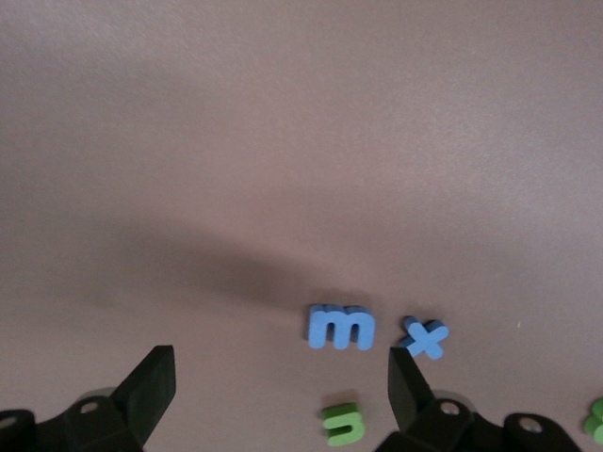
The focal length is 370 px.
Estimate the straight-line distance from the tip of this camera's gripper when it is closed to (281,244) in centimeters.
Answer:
6.3

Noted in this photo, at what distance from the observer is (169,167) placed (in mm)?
181

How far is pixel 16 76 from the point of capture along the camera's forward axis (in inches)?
6.53

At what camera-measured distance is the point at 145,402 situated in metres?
0.124

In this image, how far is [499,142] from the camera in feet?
0.616

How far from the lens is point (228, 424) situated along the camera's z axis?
22.6cm

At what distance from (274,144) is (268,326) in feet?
0.333

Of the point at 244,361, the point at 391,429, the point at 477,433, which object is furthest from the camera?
the point at 391,429

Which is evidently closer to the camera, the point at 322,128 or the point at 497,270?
the point at 322,128

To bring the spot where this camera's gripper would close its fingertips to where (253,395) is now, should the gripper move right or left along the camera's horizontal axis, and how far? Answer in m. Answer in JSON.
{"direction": "left", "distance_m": 0.020}

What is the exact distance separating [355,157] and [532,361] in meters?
0.172

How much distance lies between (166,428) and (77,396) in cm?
5.5

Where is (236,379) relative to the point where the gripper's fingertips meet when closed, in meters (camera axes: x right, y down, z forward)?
(-0.030, 0.027, 0.053)

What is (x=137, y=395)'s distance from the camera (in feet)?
0.385

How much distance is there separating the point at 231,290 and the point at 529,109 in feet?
0.597

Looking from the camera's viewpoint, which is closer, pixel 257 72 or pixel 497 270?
pixel 257 72

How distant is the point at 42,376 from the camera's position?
0.209 m

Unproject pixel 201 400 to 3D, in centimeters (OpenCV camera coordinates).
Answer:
(-6.3, 10.3, 22.0)

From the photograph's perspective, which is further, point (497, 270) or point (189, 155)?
point (497, 270)

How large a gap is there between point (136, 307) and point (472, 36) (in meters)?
0.222

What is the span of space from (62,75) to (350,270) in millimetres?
170

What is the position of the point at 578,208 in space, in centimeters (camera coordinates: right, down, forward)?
(15.2, -1.2, 20.1)

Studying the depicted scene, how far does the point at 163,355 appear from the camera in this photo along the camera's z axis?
0.459 feet

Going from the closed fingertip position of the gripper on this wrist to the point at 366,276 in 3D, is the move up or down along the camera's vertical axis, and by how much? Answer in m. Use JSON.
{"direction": "up", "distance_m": 0.036}

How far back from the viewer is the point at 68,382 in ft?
0.692

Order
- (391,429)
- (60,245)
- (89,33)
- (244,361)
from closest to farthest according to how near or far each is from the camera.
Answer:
1. (89,33)
2. (60,245)
3. (244,361)
4. (391,429)

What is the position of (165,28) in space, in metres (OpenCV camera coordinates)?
(-0.063, -0.091, 0.164)
